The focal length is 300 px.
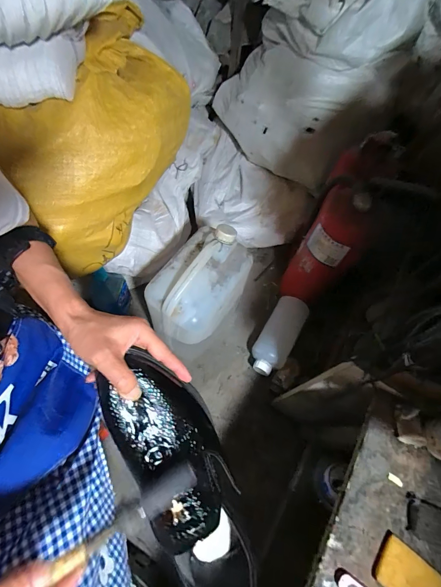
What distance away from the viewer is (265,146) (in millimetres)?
842

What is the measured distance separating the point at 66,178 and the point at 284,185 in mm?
614

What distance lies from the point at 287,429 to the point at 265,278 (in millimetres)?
433

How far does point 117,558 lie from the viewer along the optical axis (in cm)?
38.3

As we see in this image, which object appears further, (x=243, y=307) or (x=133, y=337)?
(x=243, y=307)

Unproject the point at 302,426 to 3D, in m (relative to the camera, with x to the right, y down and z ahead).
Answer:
(0.190, 0.312, 0.742)

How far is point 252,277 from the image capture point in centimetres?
95.6

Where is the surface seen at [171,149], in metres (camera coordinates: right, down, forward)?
(-0.098, -0.284, 0.580)

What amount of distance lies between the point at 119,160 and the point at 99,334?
343 mm

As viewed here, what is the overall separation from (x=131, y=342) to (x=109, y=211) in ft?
1.074

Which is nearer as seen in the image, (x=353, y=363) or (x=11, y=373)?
(x=11, y=373)

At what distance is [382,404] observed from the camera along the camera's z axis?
17.22 inches

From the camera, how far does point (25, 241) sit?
312 mm

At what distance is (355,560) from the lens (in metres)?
0.367

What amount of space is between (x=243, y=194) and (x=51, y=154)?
56.6cm

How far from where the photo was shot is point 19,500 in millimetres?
307

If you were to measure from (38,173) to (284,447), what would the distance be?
746 mm

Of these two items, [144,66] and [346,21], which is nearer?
[144,66]

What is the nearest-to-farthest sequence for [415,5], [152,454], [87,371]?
[152,454]
[87,371]
[415,5]

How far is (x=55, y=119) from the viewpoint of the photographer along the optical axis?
16.96 inches

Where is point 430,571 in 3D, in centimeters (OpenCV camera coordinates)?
(23.2, 30.9, 36.6)

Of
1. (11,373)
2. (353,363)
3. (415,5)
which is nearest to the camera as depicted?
(11,373)

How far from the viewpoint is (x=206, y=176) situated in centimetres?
89.2
